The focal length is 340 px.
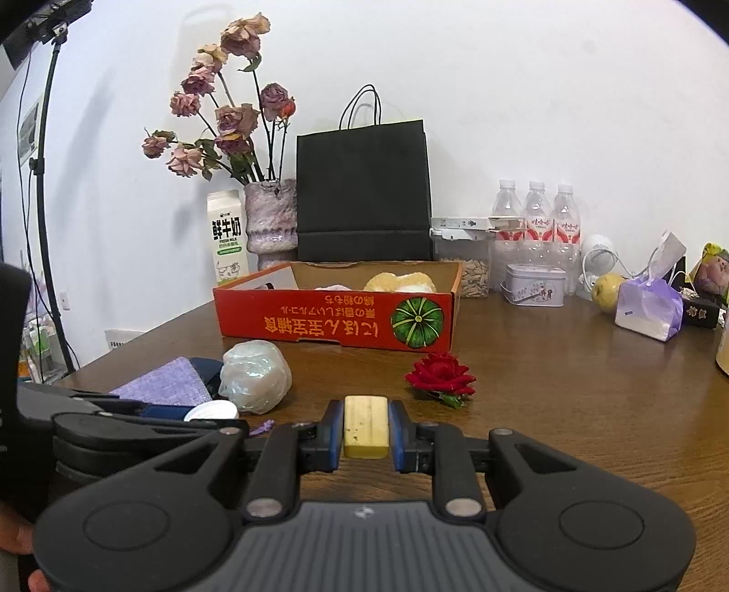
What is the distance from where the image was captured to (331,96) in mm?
625

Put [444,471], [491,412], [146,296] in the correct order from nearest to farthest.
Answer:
[444,471]
[491,412]
[146,296]

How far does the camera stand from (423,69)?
0.556 meters

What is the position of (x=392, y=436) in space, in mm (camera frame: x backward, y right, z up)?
(-106, 9, -35)

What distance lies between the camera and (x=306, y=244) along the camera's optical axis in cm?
63.9

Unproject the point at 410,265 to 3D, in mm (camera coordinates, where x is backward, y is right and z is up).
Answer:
(-578, 78, 109)

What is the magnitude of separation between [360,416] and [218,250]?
24.60 inches

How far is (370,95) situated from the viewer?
60.6 cm

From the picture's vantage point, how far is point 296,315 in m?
0.416

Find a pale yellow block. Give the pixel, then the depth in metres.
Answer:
(366, 426), 0.112 metres

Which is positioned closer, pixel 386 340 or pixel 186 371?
pixel 186 371

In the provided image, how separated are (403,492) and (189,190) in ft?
3.032

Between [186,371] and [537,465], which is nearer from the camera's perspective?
[537,465]

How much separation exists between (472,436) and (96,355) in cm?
157.5

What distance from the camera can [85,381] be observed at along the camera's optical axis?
1.107 feet

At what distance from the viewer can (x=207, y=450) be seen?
3.07 inches

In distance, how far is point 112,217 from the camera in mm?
890

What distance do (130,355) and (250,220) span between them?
0.362 m
